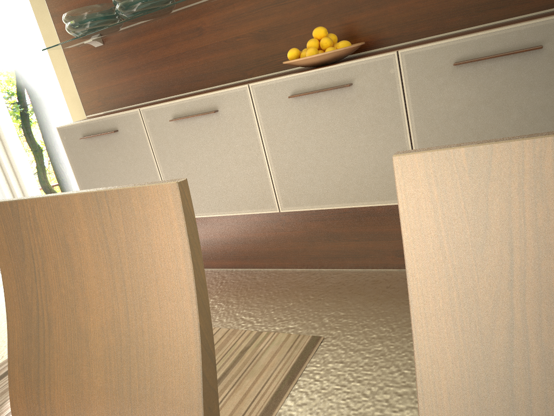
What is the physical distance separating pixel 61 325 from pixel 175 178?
1.74m

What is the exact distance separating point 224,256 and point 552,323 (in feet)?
8.35

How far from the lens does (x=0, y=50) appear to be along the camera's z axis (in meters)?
3.27

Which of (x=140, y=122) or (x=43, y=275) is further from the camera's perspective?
(x=140, y=122)

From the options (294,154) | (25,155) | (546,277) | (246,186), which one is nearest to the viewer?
(546,277)

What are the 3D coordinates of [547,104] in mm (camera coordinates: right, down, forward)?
(859, -329, 1523)

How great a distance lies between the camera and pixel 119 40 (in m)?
2.60

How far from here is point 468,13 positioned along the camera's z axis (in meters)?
1.83

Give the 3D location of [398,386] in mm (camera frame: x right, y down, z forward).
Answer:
(405, 595, 1601)

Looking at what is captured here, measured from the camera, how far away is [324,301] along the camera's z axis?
2.24 metres

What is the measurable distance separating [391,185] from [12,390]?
4.82 feet

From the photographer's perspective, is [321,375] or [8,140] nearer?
[321,375]

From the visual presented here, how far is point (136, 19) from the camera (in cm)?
225

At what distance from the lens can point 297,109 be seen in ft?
6.27

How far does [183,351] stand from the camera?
0.53m

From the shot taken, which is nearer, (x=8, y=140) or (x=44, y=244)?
(x=44, y=244)

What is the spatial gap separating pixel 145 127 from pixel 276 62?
70cm

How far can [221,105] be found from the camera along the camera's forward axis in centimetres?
206

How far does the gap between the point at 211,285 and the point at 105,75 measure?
1.34m

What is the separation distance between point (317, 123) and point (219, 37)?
792mm

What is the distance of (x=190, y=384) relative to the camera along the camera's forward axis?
52 cm

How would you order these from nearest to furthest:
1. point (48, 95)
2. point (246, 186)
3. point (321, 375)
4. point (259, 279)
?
point (321, 375)
point (246, 186)
point (259, 279)
point (48, 95)

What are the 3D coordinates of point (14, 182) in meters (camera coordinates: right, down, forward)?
(-2.01, -0.20, 3.68)
